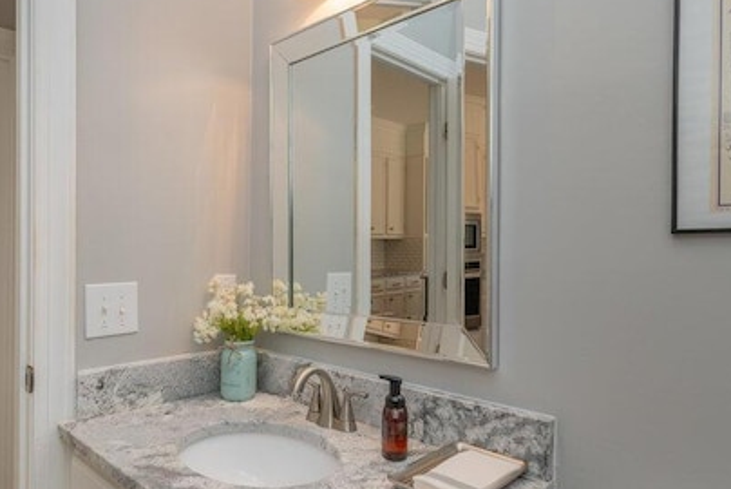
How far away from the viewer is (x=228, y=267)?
58.7 inches

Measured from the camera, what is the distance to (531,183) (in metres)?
0.99

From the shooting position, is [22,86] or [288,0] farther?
[288,0]

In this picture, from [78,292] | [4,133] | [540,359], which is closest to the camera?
[540,359]

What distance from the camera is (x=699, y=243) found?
83cm

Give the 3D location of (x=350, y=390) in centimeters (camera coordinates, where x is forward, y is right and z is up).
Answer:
(123, -4, -35)

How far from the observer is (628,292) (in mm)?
886

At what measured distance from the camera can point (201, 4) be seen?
1.43m

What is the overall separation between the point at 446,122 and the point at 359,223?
0.33m

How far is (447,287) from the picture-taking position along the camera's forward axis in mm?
1101

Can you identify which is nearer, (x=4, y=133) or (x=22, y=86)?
(x=22, y=86)

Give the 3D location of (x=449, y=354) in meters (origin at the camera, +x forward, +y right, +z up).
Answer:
(1.09, 0.17, -0.23)

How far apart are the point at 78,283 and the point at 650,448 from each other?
3.94ft

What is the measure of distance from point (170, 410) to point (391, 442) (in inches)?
23.8

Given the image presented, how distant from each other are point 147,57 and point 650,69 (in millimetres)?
1133

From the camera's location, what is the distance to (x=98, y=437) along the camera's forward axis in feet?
3.55

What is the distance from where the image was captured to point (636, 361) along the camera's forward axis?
34.5 inches

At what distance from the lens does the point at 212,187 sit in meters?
1.45

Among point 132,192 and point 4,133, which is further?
point 4,133

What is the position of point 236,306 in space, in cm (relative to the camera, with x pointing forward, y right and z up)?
(142, -36, -17)

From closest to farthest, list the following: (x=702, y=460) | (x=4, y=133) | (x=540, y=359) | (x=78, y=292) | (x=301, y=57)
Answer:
1. (x=702, y=460)
2. (x=540, y=359)
3. (x=78, y=292)
4. (x=301, y=57)
5. (x=4, y=133)

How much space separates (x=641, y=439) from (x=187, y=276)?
3.59 ft

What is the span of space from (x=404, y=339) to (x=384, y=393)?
0.13 metres
